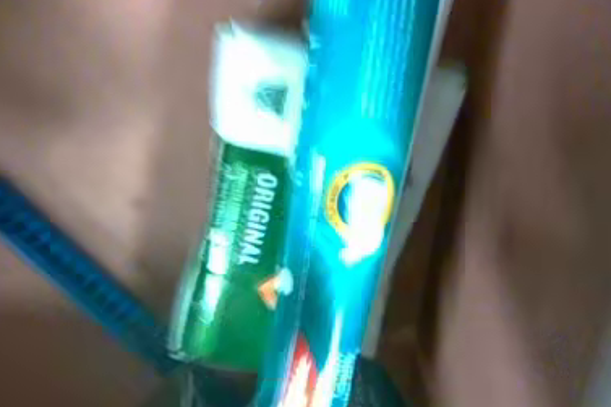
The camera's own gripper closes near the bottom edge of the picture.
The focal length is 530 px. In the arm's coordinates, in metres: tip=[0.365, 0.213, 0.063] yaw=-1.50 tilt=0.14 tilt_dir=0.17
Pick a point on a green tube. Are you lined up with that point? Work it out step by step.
Green tube: pixel (242, 252)
Where the gripper would land: (255, 293)
Gap right in the image ≈ -0.003 m
Gap up in the image ≈ 0.011 m
Image right, in the arm's axes = (cos(yaw), sin(yaw)) = (cos(-1.50), sin(-1.50)) = (0.071, -0.997)
Image up, in the arm's axes = (-sin(yaw), cos(yaw)) = (0.997, 0.071)
Move = gap right × image right + gap up × image up = -0.003 × (0.071, -0.997) + 0.011 × (0.997, 0.071) = (0.011, 0.004) m
New position = tip + move = (0.365, 0.213) + (0.011, 0.004) = (0.376, 0.217) m
Distance to move = √(0.011² + 0.004²) = 0.012 m
Lined up (within 0.02 m)? 0.012 < 0.02, so yes
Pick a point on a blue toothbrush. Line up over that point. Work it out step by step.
Blue toothbrush: pixel (64, 261)
Where the gripper would land: (255, 293)
Gap right in the image ≈ -0.058 m
Gap up in the image ≈ -0.002 m
Image right, in the arm's axes = (cos(yaw), sin(yaw)) = (cos(-1.50), sin(-1.50)) = (0.071, -0.997)
Image up, in the arm's axes = (-sin(yaw), cos(yaw)) = (0.997, 0.071)
Move = gap right × image right + gap up × image up = -0.058 × (0.071, -0.997) + (-0.002) × (0.997, 0.071) = (-0.006, 0.058) m
New position = tip + move = (0.365, 0.213) + (-0.006, 0.058) = (0.359, 0.271) m
Distance to move = √((-0.006)² + 0.058²) = 0.058 m
Lined up before moving (within 0.02 m)? 0.058 ≥ 0.02, so no
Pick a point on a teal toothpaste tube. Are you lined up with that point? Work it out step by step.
Teal toothpaste tube: pixel (347, 153)
Where the gripper would land: (255, 293)
Gap right in the image ≈ 0.017 m
Gap up in the image ≈ 0.041 m
Image right, in the arm's axes = (cos(yaw), sin(yaw)) = (cos(-1.50), sin(-1.50)) = (0.071, -0.997)
Image up, in the arm's axes = (-sin(yaw), cos(yaw)) = (0.997, 0.071)
Move = gap right × image right + gap up × image up = 0.017 × (0.071, -0.997) + 0.041 × (0.997, 0.071) = (0.042, -0.014) m
New position = tip + move = (0.365, 0.213) + (0.042, -0.014) = (0.407, 0.199) m
Distance to move = √(0.042² + (-0.014)²) = 0.044 m
Lined up (within 0.02 m)? 0.044 ≥ 0.02, so no
